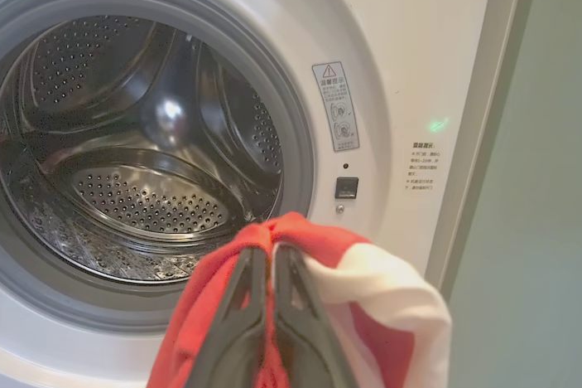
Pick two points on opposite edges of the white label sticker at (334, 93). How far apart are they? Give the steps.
Actual size ≈ 8.1 cm
Opposite edges: (326, 63), (349, 149)
Size in pixels = √((349 - 326)² + (149 - 63)²) = 89 px
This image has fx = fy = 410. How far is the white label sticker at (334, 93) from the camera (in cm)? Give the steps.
Distance from the camera = focal length × actual size / size in pixels = 410 × 8.1 / 89 = 37.3 cm
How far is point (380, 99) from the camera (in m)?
0.358
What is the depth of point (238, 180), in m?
0.711
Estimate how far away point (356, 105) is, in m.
0.369
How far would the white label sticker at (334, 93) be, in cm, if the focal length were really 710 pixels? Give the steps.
Distance from the camera = focal length × actual size / size in pixels = 710 × 8.1 / 89 = 64.6 cm
